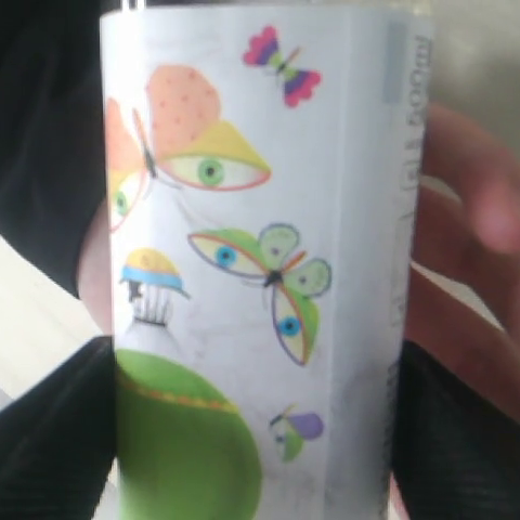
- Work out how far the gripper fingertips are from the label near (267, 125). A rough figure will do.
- 7 centimetres
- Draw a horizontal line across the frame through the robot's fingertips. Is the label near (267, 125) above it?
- yes
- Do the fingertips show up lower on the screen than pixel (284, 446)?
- no
